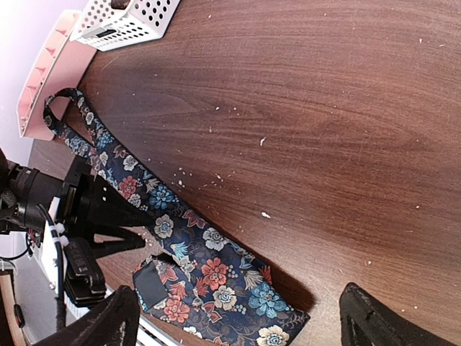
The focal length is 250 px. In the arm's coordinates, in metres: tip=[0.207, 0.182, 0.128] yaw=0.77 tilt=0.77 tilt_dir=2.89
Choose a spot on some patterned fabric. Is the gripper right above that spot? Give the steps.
Patterned fabric: pixel (223, 300)
Spot straight below the gripper: (300, 260)
Gap right in the picture ≈ -0.062 m
Gap up in the picture ≈ -0.035 m
Picture right, in the arm's axes = (cos(yaw), sin(yaw)) = (cos(0.77), sin(0.77)) = (0.718, 0.696)
Picture up, in the arm's axes = (-sin(yaw), cos(yaw)) = (-0.696, 0.718)
Move = gap right × picture right + gap up × picture up = -0.062 × (0.718, 0.696) + (-0.035) × (-0.696, 0.718) = (-0.020, -0.068) m
Target = tip + move = (0.207, 0.182) + (-0.020, -0.068) = (0.187, 0.114) m
Length of the move = √((-0.020)² + (-0.068)²) = 0.071 m
Lined up (within 0.02 m)? 0.071 ≥ 0.02, so no
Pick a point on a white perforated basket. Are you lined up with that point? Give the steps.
White perforated basket: pixel (104, 28)
Spot straight below the gripper: (300, 260)
Gap right in the picture ≈ -0.231 m
Gap up in the picture ≈ 0.309 m
Picture right, in the arm's axes = (cos(yaw), sin(yaw)) = (cos(0.77), sin(0.77)) = (0.718, 0.696)
Picture up, in the arm's axes = (-sin(yaw), cos(yaw)) = (-0.696, 0.718)
Move = gap right × picture right + gap up × picture up = -0.231 × (0.718, 0.696) + 0.309 × (-0.696, 0.718) = (-0.381, 0.061) m
Target = tip + move = (0.207, 0.182) + (-0.381, 0.061) = (-0.174, 0.243) m
Length of the move = √((-0.381)² + 0.061²) = 0.386 m
Lined up (within 0.02 m)? 0.386 ≥ 0.02, so no
